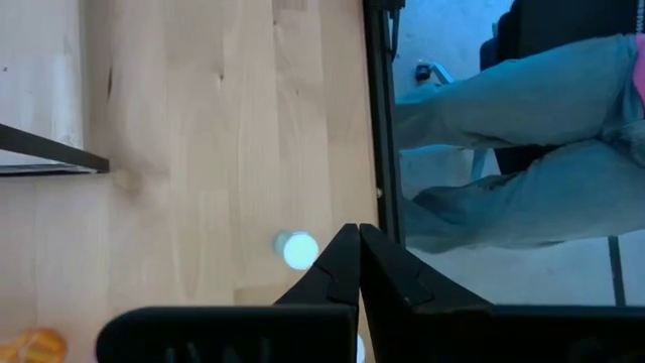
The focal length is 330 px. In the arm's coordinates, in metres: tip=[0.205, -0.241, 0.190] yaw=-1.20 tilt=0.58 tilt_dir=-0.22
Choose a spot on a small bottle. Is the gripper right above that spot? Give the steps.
Small bottle: at (294, 243)
Going straight down, the gripper lands at: (262, 232)
Gap right in the picture ~ 0.014 m
Gap up in the picture ~ -0.008 m
Picture right, in the arm's axes = (cos(yaw), sin(yaw)) = (cos(-1.20), sin(-1.20)) = (0.362, -0.932)
Picture up, in the arm's axes = (-sin(yaw), cos(yaw)) = (0.932, 0.362)
Move = gap right * picture right + gap up * picture up = 0.014 * (0.362, -0.932) + (-0.008) * (0.932, 0.362) = (-0.002, -0.016) m
Target = tip + move = (0.205, -0.241) + (-0.002, -0.016) = (0.203, -0.257) m
Length of the move = sqrt((-0.002)**2 + (-0.016)**2) = 0.016 m
Lined up (within 0.02 m)? 0.016 < 0.02, so yes
